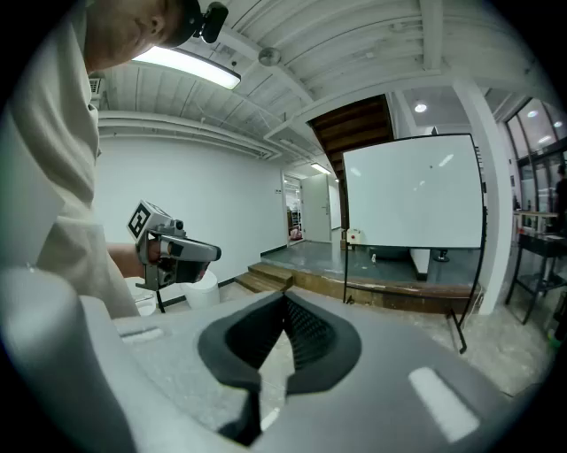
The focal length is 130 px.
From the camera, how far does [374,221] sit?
1.03 m

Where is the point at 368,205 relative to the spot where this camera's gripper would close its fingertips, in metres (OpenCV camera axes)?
(0.734, -0.228, 0.934)

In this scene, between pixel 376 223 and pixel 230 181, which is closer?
pixel 376 223

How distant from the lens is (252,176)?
9.028 feet

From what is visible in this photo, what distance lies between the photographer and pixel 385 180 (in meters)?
0.92

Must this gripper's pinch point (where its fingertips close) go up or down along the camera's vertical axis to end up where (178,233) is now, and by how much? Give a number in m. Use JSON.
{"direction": "up", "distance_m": 0.039}

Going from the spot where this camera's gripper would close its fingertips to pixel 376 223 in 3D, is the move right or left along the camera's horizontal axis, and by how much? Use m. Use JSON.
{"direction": "right", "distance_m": 0.786}

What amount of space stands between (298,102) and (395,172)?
5.987 feet

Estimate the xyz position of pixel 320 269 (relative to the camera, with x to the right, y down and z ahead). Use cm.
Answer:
(54.4, 67.2, 196.8)

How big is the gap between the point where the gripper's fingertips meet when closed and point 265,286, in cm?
209.1

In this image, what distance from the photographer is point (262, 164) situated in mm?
2969

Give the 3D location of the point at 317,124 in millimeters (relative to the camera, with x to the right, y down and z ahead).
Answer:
(564, -1758, 1950)

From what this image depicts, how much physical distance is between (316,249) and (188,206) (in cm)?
282.5

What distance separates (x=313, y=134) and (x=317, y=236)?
2.80 m

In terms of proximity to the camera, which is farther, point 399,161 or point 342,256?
point 342,256

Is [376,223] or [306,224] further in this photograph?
[306,224]

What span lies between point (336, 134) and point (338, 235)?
11.068 ft

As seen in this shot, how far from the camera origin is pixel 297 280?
2.05m

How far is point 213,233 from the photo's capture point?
2115mm

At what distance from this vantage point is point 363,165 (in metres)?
1.02

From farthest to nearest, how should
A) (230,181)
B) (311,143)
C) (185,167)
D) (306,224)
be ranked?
(306,224), (311,143), (230,181), (185,167)

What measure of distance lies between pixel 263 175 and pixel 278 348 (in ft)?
10.12

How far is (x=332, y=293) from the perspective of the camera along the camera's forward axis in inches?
65.51

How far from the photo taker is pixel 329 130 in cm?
204.3

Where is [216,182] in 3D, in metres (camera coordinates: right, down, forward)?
(-1.204, -0.763, 2.150)

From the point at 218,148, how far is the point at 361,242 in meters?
2.72

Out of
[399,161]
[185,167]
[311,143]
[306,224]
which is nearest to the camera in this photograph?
[399,161]
